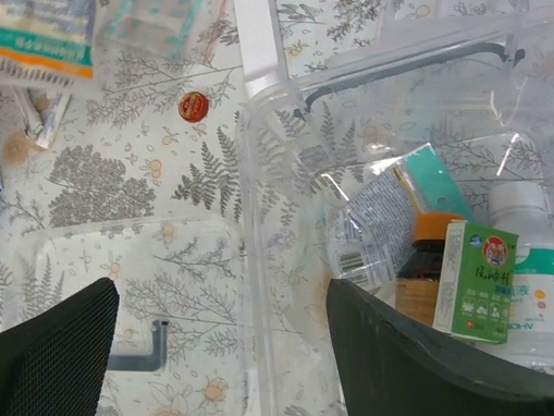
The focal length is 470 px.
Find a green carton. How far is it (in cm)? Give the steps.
Location: (478, 266)
Endpoints: (441, 276), (512, 287)
Span in pixels = √((512 − 441)² + (287 − 276)²) = 72 px
True span ≈ 3.5 cm
Distance from the camera = focal length × true span ÷ span in pixels = 470 × 3.5 ÷ 72 = 22.8 cm
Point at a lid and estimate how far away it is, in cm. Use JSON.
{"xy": [170, 258], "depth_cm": 39.2}
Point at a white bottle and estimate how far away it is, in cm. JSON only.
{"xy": [544, 333], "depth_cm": 23.1}
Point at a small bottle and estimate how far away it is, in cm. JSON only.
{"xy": [420, 273], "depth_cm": 26.6}
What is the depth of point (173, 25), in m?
0.429
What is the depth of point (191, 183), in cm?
39.5
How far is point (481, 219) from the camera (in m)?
0.301
